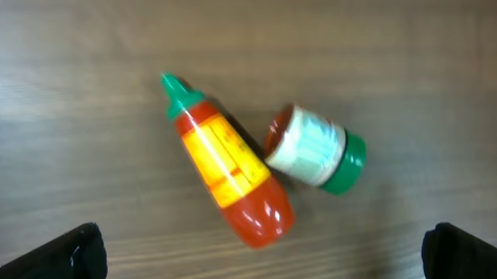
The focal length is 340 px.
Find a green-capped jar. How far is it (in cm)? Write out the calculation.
Position in the image: (317, 149)
Opposite edges: (300, 180), (329, 122)
Apparent size = sqrt((329 - 300)**2 + (180 - 122)**2) = 65 px
Real size ~ 6.2 cm
Distance = focal length * real size / apparent size = 340 * 6.2 / 65 = 32.4 cm
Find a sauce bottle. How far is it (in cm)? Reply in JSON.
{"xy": [226, 163], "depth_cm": 29.9}
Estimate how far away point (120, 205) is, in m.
0.33
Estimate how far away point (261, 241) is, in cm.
30.2
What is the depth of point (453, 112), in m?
0.43
